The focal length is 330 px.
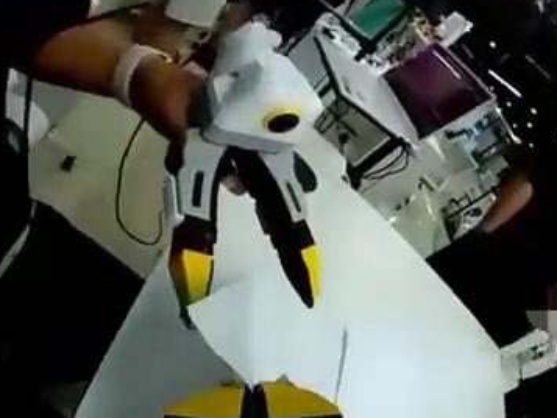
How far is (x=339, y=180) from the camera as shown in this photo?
68.5cm

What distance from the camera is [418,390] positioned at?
49.0 centimetres

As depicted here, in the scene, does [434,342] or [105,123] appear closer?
[434,342]

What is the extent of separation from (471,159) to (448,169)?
24.0cm

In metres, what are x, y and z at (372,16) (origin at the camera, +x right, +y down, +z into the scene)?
(0.459, -0.923, 1.330)

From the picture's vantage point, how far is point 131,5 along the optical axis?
1885 millimetres

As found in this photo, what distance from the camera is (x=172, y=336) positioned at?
0.935 ft

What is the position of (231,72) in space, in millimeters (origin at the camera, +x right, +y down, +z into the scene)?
(-30, -91, 204)

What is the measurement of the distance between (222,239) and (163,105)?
0.199m

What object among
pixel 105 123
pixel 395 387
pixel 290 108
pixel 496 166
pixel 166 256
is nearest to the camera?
pixel 290 108

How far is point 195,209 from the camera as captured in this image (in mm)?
204

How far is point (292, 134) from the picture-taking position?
0.759 ft

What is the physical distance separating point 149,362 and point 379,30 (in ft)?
5.318

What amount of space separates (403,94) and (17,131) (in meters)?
0.883

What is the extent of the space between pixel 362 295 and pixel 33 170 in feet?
3.853

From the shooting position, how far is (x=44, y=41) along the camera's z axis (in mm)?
239

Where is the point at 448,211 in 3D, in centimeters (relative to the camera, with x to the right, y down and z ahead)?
(236.9, -0.6, 414.1)

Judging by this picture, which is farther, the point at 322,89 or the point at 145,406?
the point at 322,89

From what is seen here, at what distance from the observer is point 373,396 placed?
41.0 cm

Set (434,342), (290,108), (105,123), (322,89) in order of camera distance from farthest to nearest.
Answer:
(322,89)
(105,123)
(434,342)
(290,108)

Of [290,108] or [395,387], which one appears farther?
[395,387]

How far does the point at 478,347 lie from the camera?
0.789 metres

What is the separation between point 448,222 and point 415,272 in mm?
3755
